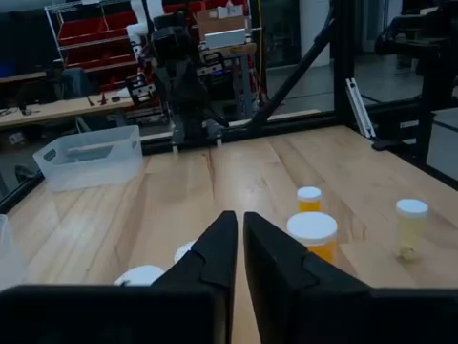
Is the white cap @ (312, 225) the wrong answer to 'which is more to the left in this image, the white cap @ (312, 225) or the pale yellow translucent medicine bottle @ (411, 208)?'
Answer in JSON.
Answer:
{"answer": "no"}
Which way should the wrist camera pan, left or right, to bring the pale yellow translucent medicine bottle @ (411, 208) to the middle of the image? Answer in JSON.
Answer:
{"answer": "right"}
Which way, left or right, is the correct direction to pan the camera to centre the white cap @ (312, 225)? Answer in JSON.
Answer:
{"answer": "right"}
